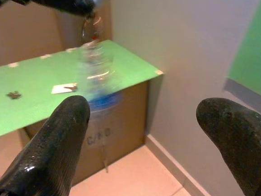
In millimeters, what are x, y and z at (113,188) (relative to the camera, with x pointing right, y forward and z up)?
(-77, 851, -426)

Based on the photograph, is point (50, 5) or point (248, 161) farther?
point (50, 5)

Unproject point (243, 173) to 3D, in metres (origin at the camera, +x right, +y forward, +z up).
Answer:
(0.045, 0.070, -0.030)

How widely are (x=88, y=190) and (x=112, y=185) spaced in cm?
11.2

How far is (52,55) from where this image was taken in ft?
2.898

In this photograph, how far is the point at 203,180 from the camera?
74.8 cm

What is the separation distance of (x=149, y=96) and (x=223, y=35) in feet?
1.538

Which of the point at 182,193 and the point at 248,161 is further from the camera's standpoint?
the point at 182,193

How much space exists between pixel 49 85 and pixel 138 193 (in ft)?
2.027

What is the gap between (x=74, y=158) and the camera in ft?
0.249

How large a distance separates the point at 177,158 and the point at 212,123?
83.6cm

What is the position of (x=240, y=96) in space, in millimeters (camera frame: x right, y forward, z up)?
(298, 478, 3)

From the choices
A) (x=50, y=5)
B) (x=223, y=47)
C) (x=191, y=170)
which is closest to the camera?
(x=50, y=5)

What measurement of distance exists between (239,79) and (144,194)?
0.662 m

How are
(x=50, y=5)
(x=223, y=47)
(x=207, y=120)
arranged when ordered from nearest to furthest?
1. (x=207, y=120)
2. (x=50, y=5)
3. (x=223, y=47)

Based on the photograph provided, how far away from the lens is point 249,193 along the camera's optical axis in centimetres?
6.8

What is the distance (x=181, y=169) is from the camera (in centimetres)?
84.2

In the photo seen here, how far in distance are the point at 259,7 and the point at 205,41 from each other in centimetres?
15.8

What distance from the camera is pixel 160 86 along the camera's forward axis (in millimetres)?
788

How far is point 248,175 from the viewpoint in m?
0.068

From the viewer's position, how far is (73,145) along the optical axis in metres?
0.076

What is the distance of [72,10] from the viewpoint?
0.525ft

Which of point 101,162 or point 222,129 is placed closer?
point 222,129
